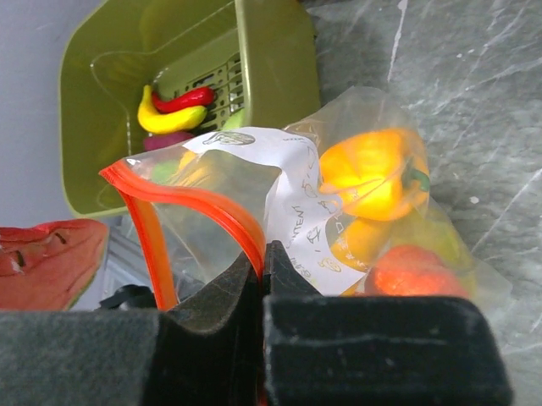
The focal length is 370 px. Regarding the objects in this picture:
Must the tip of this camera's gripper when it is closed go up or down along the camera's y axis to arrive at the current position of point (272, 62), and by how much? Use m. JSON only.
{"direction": "up", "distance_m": 0.153}

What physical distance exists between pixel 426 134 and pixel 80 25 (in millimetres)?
483

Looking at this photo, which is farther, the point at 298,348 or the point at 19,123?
the point at 19,123

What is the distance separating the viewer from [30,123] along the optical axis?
62.0cm

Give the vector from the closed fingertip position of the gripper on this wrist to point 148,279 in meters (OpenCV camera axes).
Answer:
(-0.226, 0.125, 0.540)

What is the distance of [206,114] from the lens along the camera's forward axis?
55.1 cm

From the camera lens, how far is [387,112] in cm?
40.1

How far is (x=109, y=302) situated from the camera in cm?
49.6

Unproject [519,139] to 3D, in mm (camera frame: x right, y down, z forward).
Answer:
(228, -59, 328)

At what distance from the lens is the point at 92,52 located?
55.7 centimetres

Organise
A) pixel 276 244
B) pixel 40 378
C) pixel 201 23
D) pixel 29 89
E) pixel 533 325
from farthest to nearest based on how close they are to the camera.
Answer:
pixel 29 89
pixel 201 23
pixel 533 325
pixel 276 244
pixel 40 378

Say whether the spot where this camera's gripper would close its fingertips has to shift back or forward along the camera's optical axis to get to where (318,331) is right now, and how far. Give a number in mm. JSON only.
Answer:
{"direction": "back", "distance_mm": 118}

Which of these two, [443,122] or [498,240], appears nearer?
[498,240]

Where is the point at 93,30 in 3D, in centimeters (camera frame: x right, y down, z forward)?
(-25.1, -24.5, 52.0)

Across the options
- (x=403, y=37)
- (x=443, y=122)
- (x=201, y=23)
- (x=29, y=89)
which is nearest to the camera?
(x=443, y=122)

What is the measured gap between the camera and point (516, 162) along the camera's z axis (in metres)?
0.33

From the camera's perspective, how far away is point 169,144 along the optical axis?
21.59 inches

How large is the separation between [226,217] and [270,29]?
0.926 feet

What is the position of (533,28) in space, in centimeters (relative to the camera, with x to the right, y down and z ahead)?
(23.8, -15.8, 32.2)

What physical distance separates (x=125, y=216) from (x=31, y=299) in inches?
25.60

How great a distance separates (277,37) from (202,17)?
20.2 centimetres

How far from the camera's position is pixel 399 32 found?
39.9 cm

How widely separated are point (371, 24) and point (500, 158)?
21.0 cm

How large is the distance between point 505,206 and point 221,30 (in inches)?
17.16

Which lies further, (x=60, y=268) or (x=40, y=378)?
(x=60, y=268)

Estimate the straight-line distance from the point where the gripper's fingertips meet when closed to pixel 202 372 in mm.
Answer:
101

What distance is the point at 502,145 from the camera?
336 mm
